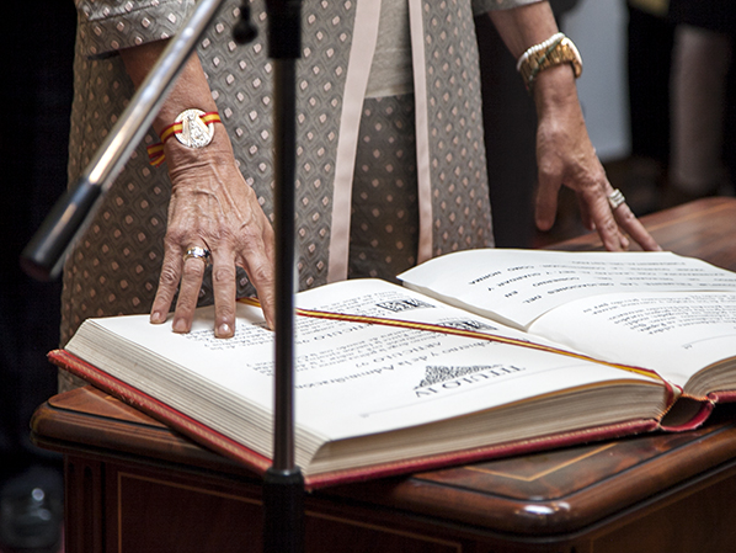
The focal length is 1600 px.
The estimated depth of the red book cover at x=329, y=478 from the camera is 1.1 m.
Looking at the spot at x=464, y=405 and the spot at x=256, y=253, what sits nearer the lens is the spot at x=464, y=405.
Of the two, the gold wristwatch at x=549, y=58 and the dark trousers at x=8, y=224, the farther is the dark trousers.
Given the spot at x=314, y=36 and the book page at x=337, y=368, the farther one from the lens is the spot at x=314, y=36.
